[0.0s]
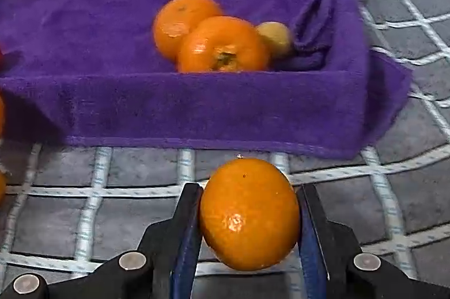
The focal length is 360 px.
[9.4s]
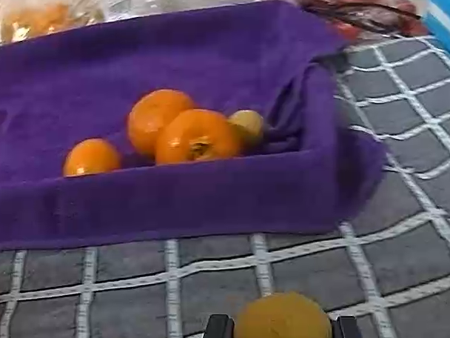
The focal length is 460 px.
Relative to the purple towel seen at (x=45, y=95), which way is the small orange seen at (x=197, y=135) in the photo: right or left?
right
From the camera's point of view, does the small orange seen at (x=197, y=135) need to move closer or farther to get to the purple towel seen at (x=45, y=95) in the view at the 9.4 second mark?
farther
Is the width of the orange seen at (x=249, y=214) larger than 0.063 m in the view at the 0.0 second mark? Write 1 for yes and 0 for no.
0
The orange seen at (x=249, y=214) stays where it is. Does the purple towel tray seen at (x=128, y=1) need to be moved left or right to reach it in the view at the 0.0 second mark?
right
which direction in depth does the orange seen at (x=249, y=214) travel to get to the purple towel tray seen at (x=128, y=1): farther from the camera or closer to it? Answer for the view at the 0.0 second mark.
farther
